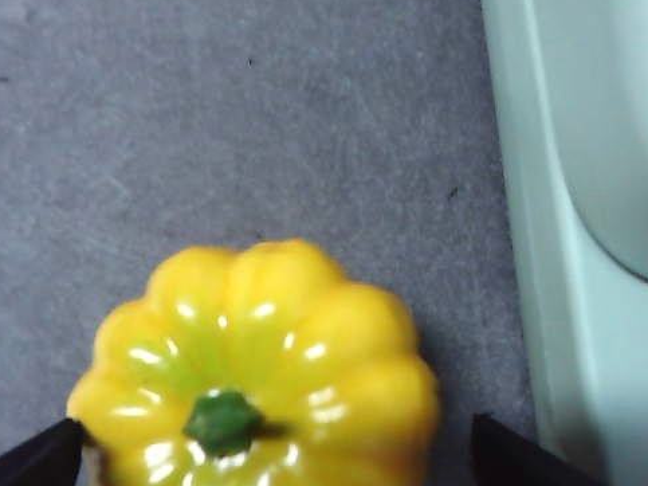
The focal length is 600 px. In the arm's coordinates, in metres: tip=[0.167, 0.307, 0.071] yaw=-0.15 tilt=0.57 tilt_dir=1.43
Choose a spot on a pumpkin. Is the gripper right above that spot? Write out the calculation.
Pumpkin: pixel (256, 422)
Spot straight below the gripper: (281, 437)
Error right in the image ≈ -0.005 m
Error up in the image ≈ 0.003 m
Image right, in the arm's axes = (cos(yaw), sin(yaw)) = (cos(-0.15), sin(-0.15)) = (0.989, -0.149)
Image up, in the arm's axes = (-sin(yaw), cos(yaw)) = (0.149, 0.989)
Move = error right × image right + error up × image up = -0.005 × (0.989, -0.149) + 0.003 × (0.149, 0.989) = (-0.004, 0.004) m
Target = tip + move = (0.167, 0.307) + (-0.004, 0.004) = (0.163, 0.311) m
Distance to move = √((-0.004)² + 0.004²) = 0.006 m
Lined up (within 0.02 m)? 0.006 < 0.02, so yes
